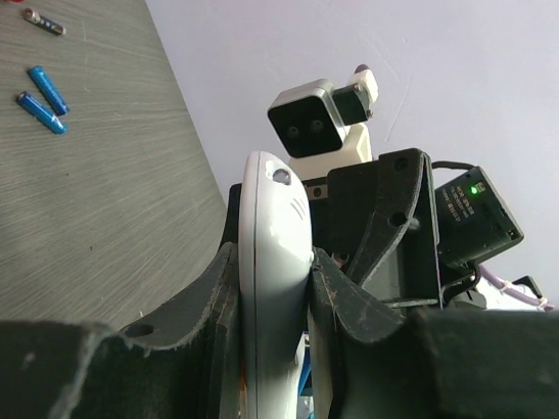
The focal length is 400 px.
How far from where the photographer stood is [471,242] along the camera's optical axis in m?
0.26

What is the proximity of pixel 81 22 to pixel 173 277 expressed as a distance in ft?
0.97

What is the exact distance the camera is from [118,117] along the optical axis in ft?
1.48

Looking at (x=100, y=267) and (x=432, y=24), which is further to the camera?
(x=432, y=24)

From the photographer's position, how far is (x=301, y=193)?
0.11 meters

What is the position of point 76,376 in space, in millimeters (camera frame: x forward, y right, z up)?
(33, -17, -14)

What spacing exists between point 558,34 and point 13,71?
2.434ft

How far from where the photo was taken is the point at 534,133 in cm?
66.5

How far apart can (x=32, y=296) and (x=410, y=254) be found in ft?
0.79

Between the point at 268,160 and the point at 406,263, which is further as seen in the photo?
the point at 406,263

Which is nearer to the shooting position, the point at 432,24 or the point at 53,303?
the point at 53,303

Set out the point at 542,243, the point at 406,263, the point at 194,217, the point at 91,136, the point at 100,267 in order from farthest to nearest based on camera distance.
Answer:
the point at 542,243
the point at 194,217
the point at 91,136
the point at 100,267
the point at 406,263

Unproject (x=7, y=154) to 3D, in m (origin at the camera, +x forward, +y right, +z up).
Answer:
(0.284, -0.193, 0.039)

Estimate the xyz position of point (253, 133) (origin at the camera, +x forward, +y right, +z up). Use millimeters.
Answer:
(707, -45, 134)

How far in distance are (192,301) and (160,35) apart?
0.69m

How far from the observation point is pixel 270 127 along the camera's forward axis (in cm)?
70.2

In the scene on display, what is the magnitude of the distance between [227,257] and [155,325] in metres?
0.06

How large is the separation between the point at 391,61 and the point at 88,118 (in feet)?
1.60

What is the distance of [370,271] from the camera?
168 millimetres

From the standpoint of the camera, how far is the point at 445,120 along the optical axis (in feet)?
2.22

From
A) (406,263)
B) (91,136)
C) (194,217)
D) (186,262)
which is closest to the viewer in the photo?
(406,263)

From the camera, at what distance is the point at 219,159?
2.368ft

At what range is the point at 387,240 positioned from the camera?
179mm
